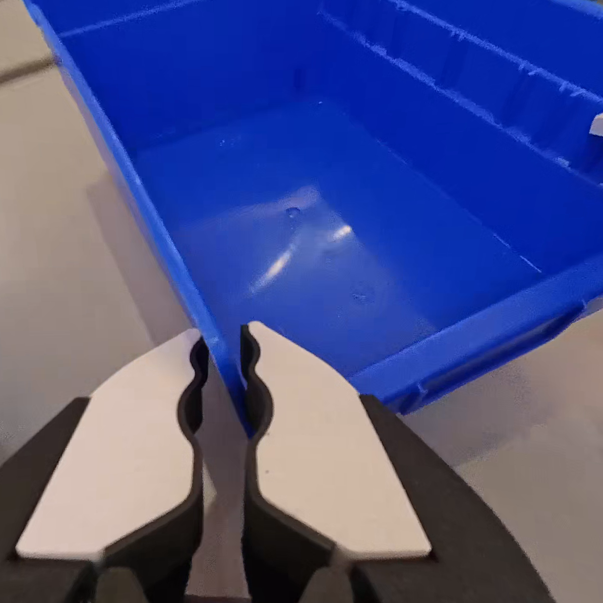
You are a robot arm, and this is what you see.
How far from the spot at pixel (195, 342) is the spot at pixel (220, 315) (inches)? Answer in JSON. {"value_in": 4.6}
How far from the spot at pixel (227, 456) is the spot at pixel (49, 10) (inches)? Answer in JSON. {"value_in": 10.9}
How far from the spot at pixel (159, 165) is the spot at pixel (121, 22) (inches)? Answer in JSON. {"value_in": 3.3}
